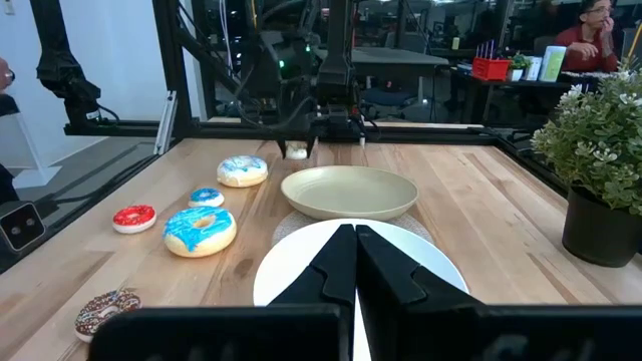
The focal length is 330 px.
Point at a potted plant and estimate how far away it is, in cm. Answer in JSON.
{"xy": [589, 143], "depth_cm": 32.4}
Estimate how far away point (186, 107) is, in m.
0.75
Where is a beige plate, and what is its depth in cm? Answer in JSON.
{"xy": [333, 192], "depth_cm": 50.5}
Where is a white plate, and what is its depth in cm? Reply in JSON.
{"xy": [288, 257], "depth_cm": 33.5}
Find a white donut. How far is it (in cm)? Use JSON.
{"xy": [242, 171], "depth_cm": 53.0}
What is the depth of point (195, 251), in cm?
35.8
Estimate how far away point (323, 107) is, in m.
0.55
